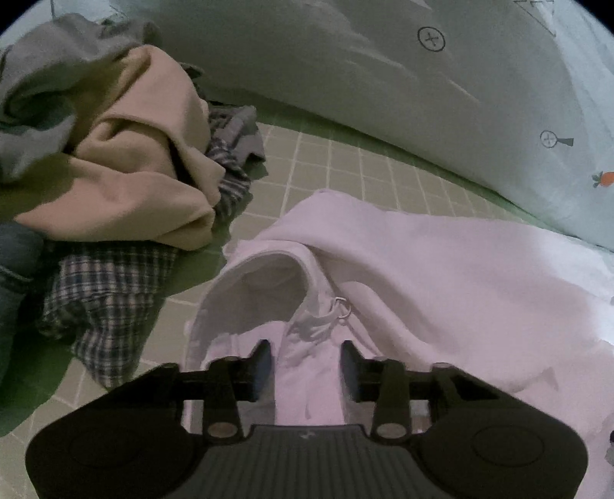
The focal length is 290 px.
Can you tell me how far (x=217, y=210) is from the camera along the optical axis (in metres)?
0.212

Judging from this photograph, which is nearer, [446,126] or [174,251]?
[174,251]

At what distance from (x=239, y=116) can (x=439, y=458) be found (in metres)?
0.330

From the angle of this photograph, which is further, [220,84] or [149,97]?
[220,84]

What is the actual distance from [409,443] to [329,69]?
348 millimetres

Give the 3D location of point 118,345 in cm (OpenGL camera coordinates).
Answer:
(-11.2, -4.5, -13.4)

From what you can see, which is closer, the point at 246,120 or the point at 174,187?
the point at 174,187

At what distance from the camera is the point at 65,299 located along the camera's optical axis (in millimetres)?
117

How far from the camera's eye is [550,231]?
1.146 feet

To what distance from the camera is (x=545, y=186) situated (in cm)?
29.8

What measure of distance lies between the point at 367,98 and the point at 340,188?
0.127 metres

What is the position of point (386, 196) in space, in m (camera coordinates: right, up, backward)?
(0.085, 0.079, -0.298)

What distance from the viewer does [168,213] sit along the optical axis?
0.480 feet

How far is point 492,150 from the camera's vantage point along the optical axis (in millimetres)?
293

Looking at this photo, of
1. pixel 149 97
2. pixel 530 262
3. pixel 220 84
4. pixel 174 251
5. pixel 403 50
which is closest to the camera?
pixel 149 97

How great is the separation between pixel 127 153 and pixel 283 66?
0.248m

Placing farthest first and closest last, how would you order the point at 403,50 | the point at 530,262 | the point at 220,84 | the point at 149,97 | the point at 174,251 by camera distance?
the point at 220,84
the point at 530,262
the point at 403,50
the point at 174,251
the point at 149,97

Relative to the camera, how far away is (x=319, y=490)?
40mm

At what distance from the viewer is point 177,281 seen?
0.623 feet

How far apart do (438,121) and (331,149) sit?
14.3cm

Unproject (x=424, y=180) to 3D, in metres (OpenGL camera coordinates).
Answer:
(0.152, 0.115, -0.338)

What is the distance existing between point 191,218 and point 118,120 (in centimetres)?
8.2

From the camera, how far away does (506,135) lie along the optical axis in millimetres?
265
